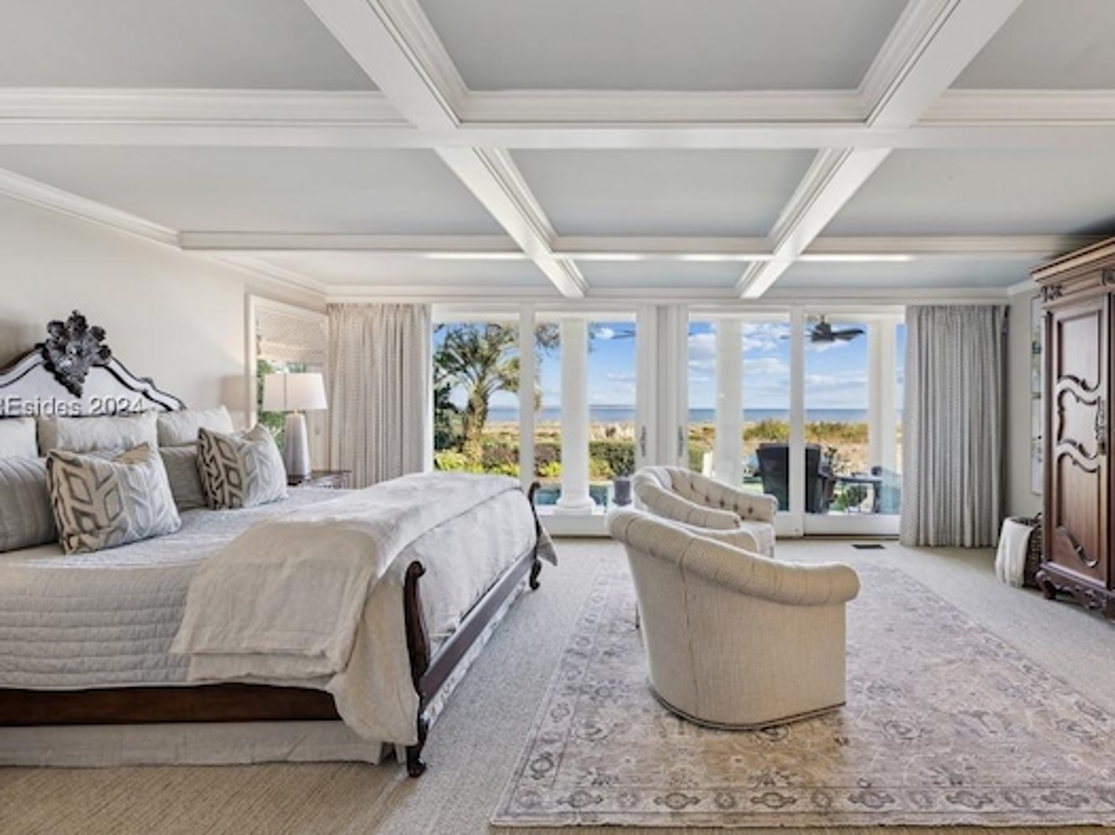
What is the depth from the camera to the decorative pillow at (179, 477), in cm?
376.2
